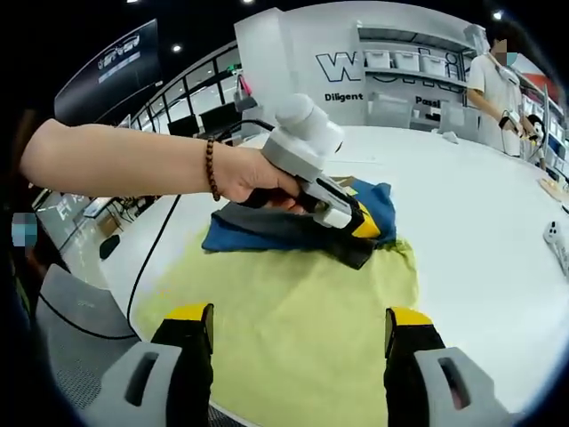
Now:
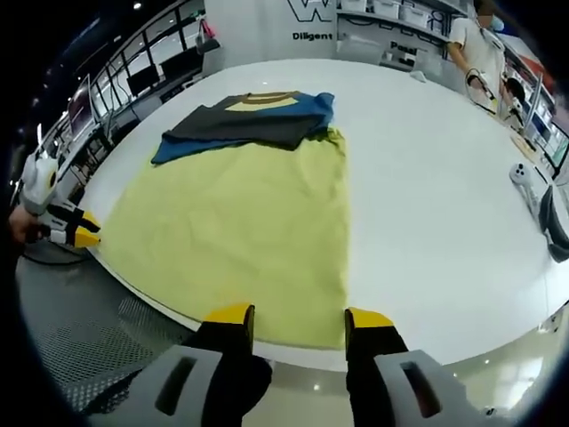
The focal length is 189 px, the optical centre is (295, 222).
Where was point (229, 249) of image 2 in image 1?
[309, 375]
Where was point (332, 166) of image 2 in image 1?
[404, 284]
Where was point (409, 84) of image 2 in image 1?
[444, 149]
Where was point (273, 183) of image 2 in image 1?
[349, 307]
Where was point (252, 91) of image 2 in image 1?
hidden
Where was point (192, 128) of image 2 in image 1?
[246, 215]
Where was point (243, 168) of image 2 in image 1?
[314, 285]
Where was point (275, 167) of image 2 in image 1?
[348, 287]
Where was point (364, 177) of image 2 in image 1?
[431, 294]
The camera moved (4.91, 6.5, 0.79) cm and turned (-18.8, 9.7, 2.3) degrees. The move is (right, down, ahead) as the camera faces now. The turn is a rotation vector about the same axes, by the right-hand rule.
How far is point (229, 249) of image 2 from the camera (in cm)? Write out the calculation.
Same point in image 1: (309, 375)
Lens distortion: too large to triangulate
Estimated depth ~ 15.7 cm
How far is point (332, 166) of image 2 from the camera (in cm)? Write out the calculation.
Same point in image 1: (404, 284)
Lens distortion: too large to triangulate
Estimated depth ~ 20.2 cm
